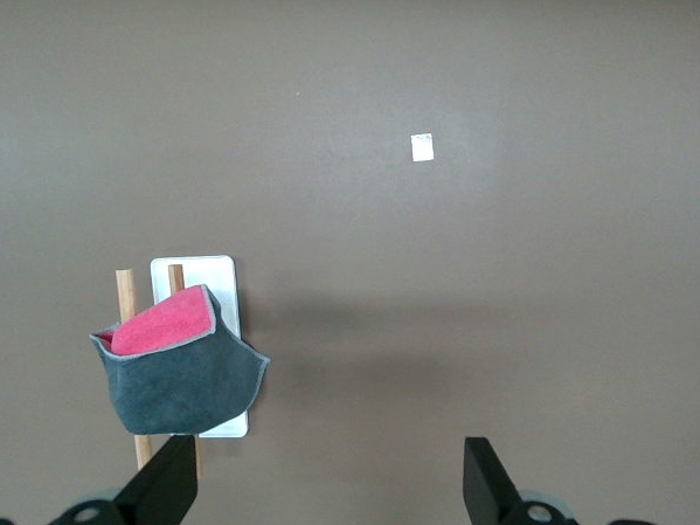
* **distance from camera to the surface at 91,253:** 588 millimetres
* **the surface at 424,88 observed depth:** 533 millimetres
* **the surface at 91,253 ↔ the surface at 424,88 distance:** 465 millimetres
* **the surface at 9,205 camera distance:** 589 millimetres
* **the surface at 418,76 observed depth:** 533 millimetres
